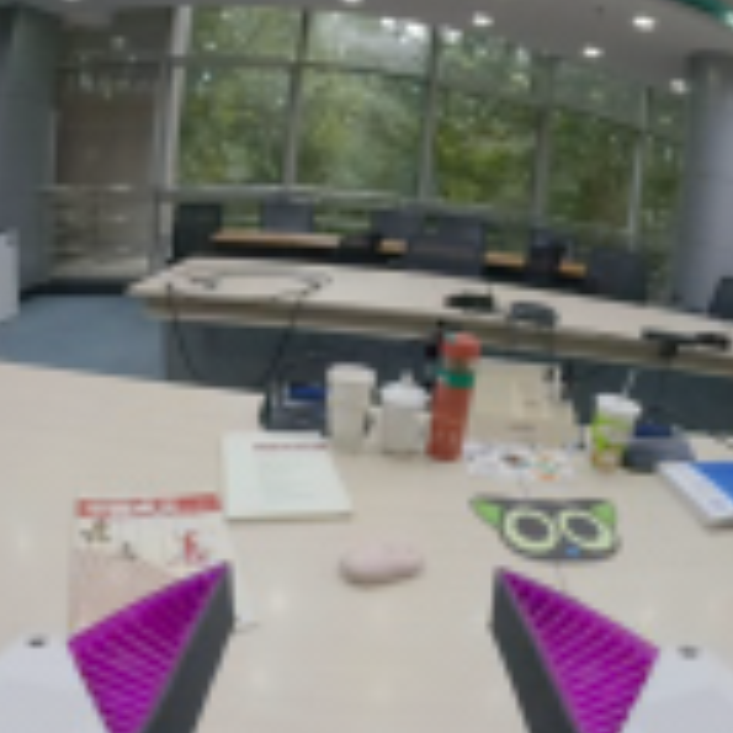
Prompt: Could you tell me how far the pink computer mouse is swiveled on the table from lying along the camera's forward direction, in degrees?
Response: 78

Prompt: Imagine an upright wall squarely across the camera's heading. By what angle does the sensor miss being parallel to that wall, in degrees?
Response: 19

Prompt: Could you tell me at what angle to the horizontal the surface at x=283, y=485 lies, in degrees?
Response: 2

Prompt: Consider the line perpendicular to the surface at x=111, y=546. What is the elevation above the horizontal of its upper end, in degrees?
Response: 88

